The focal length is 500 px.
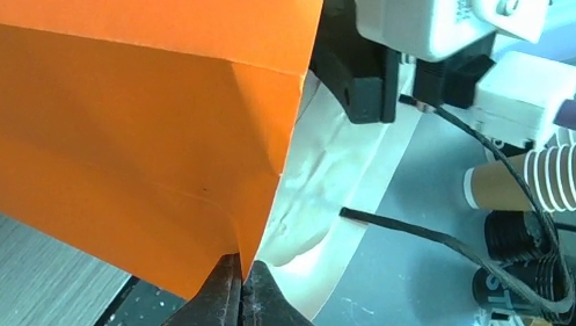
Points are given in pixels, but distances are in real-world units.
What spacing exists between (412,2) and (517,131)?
41 mm

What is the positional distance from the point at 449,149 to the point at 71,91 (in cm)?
69.9

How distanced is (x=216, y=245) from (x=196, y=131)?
3.9 cm

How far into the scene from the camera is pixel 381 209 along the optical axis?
1.975 ft

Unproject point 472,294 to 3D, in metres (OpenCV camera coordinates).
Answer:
(0.268, 0.192, 0.741)

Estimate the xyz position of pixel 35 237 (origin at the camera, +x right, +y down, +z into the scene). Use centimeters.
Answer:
(-16.4, 4.8, 31.0)

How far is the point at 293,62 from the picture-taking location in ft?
0.305

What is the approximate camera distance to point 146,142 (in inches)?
4.49

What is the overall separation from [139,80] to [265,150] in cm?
3.0

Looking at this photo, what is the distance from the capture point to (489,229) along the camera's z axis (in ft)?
2.594

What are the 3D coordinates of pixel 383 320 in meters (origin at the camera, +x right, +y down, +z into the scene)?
(0.108, 0.180, 0.570)

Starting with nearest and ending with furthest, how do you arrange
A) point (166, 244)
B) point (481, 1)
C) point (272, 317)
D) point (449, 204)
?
point (272, 317) → point (481, 1) → point (166, 244) → point (449, 204)

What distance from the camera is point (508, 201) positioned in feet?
2.416

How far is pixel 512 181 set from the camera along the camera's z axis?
2.384 ft

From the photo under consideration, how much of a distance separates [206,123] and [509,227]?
0.759 m

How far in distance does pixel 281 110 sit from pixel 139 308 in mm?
305

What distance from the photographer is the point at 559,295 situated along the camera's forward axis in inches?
27.57

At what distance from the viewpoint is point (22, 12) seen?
0.108 m

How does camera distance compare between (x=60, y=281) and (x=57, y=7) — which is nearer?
(x=57, y=7)

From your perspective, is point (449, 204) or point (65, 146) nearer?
point (65, 146)

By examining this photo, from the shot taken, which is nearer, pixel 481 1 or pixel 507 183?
pixel 481 1

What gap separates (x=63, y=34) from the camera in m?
0.104

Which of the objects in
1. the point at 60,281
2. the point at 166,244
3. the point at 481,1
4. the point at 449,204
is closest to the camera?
the point at 481,1
